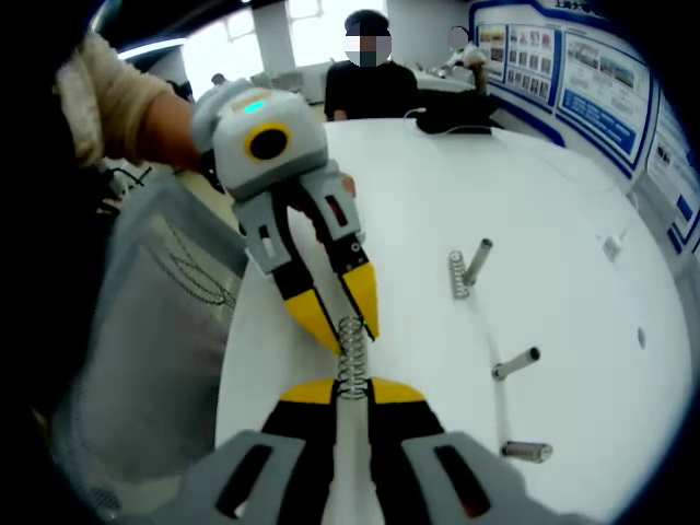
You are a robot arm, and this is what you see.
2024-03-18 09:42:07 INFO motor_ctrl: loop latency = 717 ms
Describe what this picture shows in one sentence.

Two grippers with yellow-tipped jaws hold a metal spring over a white table, with small metal parts on the table and people and wall posters in the background.

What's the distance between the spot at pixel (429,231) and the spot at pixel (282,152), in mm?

198

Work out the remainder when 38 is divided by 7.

3

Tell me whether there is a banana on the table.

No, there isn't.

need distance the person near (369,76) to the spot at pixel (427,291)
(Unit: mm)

1071

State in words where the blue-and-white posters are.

The posters are on the wall at the right, behind the white table.

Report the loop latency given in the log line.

717 ms

